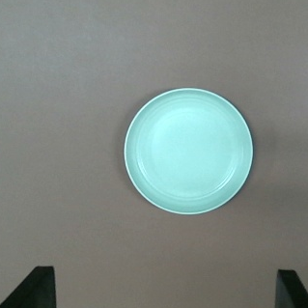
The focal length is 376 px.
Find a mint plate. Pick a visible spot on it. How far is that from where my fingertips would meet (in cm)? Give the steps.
Where the fingertips would meet: pixel (166, 288), depth ≈ 16.4 cm
Mint plate: pixel (189, 152), depth ≈ 60.5 cm
Forward = object depth - fingertip depth = 60.5 - 16.4 = 44.1 cm
Right of the fingertips ≈ 0.9 cm
Down from the fingertips ≈ -5.4 cm
Total distance = sqrt(forward^2 + right^2 + down^2) = sqrt(44.1^2 + 0.9^2 + (-5.4)^2) = 44.4 cm
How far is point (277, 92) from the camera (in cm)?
59.8
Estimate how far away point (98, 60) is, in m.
0.58
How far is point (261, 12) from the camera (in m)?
0.58
